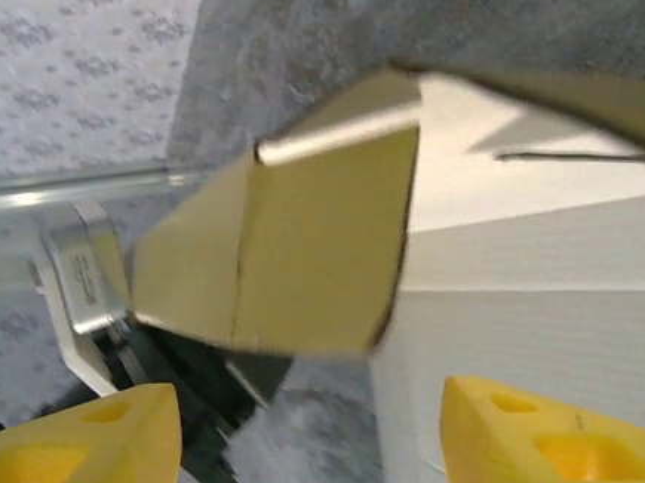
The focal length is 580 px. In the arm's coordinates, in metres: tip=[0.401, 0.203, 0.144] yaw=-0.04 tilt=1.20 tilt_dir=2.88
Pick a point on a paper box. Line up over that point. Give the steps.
Paper box: at (525, 230)
Spot straight below the gripper: right of the picture
Error right in the picture ≈ -0.085 m
Error up in the picture ≈ -0.009 m
Picture right, in the arm's axes = (cos(yaw), sin(yaw)) = (cos(-0.04), sin(-0.04)) = (0.999, -0.040)
Picture up, in the arm's axes = (-sin(yaw), cos(yaw)) = (0.040, 0.999)
Move = error right · picture right + error up · picture up = -0.085 · (0.999, -0.040) + (-0.009) · (0.040, 0.999) = (-0.085, -0.006) m
Target = tip + move = (0.401, 0.203) + (-0.085, -0.006) = (0.316, 0.197) m
Length of the move = √((-0.085)² + (-0.006)²) = 0.085 m
Lined up before moving (within 0.02 m)? 0.085 ≥ 0.02, so no
